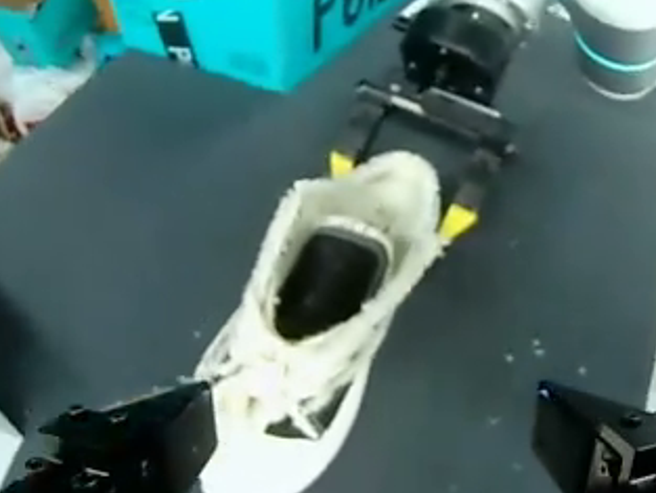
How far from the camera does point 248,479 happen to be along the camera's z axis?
22.0 centimetres

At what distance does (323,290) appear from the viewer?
0.24m

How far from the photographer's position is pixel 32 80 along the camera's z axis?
136.2 cm

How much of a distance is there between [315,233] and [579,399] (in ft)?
0.60

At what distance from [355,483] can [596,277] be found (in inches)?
9.82

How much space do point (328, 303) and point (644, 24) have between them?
1.124 ft

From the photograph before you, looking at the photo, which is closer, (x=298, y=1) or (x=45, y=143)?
(x=298, y=1)

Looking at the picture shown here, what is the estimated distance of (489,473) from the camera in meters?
0.25

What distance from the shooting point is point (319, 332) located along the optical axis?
0.23 m

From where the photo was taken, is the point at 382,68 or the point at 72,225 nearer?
the point at 72,225

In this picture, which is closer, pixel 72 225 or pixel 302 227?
pixel 302 227

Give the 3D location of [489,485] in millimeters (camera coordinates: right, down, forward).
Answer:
(100, 155, 241)

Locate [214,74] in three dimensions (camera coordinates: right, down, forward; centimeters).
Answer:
(-13.1, -19.2, 46.5)

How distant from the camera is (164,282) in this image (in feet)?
1.07

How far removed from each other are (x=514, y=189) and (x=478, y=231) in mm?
63

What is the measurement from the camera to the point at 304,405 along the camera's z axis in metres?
0.21

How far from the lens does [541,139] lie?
1.329ft

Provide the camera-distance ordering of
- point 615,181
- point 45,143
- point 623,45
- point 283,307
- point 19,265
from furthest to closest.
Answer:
point 45,143 → point 615,181 → point 19,265 → point 623,45 → point 283,307

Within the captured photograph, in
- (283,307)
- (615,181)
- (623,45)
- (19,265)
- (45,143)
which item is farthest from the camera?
(45,143)

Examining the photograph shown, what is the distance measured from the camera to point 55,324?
1.010 feet

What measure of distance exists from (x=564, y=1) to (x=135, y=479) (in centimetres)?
43.1

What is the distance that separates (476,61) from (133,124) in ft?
1.14

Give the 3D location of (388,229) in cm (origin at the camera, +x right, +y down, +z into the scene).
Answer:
(4.5, -1.2, 32.4)
